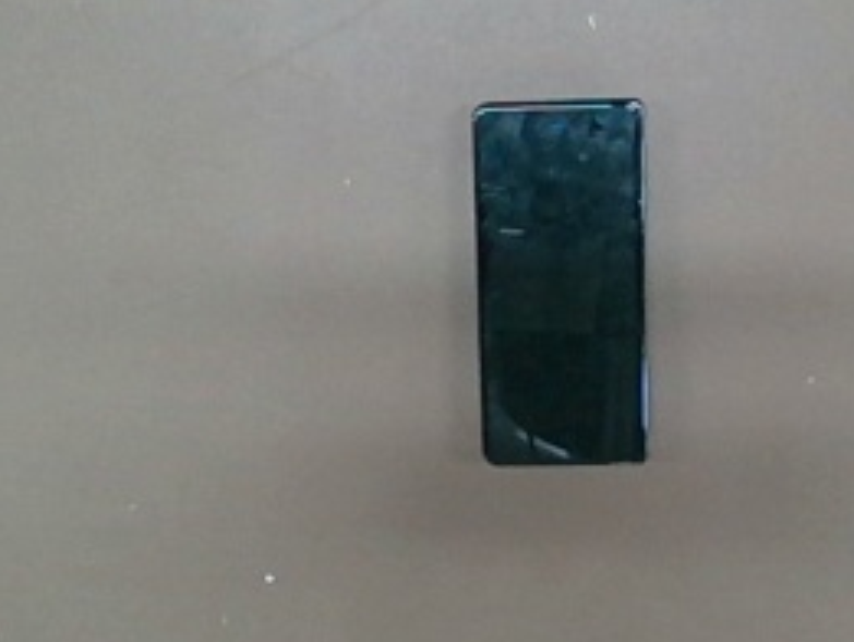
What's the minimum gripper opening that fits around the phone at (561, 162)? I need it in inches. ~2.7 inches
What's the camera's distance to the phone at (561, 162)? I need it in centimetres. ~53.3 centimetres
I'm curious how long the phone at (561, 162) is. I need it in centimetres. ~15.5 centimetres
